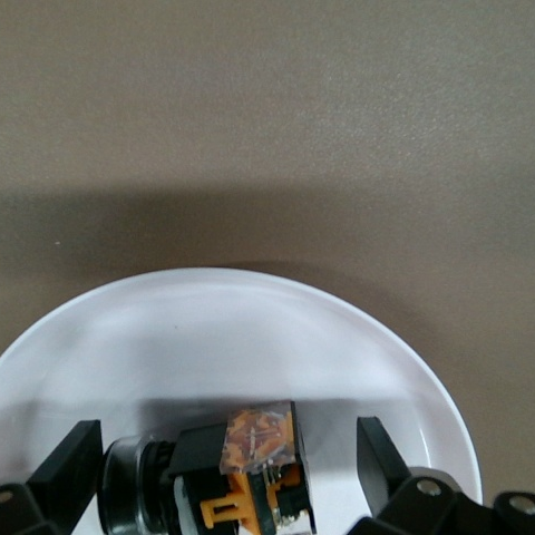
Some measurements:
Input: How far apart sideways are the gripper tips and the black-and-orange switch @ [239, 480], and in what direction, in millimeters? Roughly is fine. Tell me briefly.
Output: Around 5 millimeters to the right.
Input: In the wrist cam view, is the black-and-orange switch @ [239, 480] up or down from where the gripper points, and by how much, in millimeters? Roughly is fine. Tell me briefly.
Output: About 1 millimeter down.
Input: Find the distance between the black-and-orange switch @ [239, 480] and the camera. In millimeters, please. Roughly is fine. Answer in a sentence.
Output: Its depth is about 131 millimeters.
